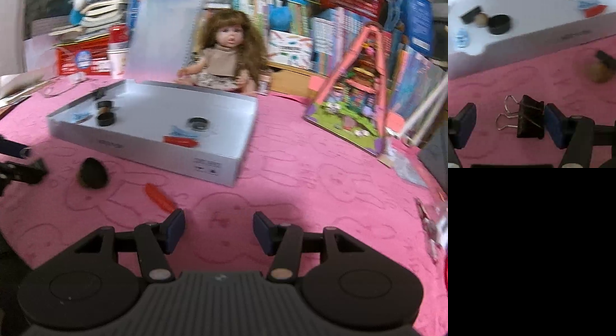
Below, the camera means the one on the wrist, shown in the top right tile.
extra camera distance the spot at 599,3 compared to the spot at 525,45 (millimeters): 86
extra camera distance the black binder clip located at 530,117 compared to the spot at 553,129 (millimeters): 44
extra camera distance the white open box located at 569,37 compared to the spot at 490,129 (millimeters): 52
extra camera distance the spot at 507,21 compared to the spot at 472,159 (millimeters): 105
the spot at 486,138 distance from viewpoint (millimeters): 170
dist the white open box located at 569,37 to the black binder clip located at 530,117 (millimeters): 110
